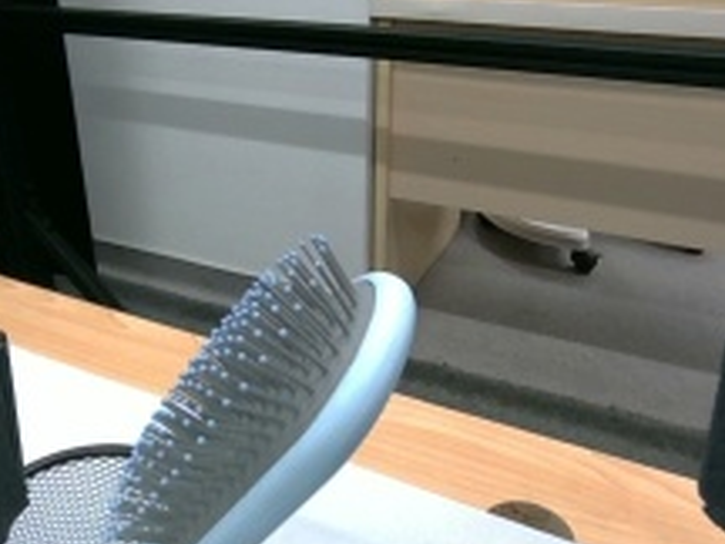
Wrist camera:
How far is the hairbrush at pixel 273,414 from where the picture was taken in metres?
0.17 m

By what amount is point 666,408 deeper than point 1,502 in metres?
1.36 m

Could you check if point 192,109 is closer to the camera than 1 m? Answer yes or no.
no

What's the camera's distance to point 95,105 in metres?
1.67 m

